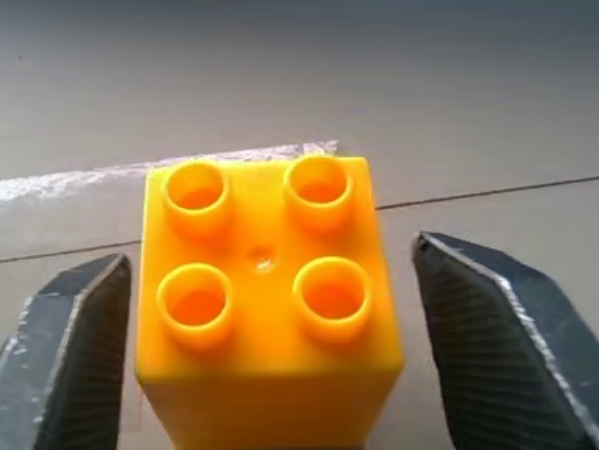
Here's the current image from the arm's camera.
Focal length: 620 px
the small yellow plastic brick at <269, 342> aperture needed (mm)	33
